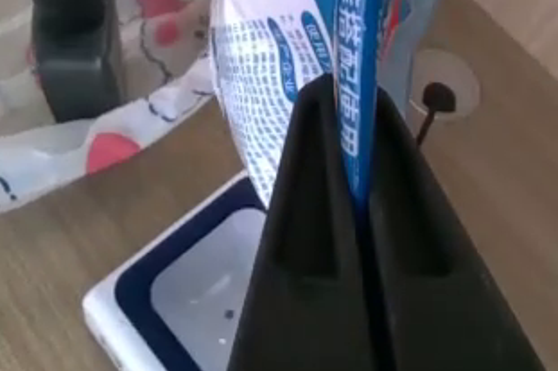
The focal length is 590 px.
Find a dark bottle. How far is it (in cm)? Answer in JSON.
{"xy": [78, 52], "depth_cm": 27.1}
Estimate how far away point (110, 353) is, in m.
0.273
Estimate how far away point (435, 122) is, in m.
0.409
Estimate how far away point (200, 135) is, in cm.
37.3
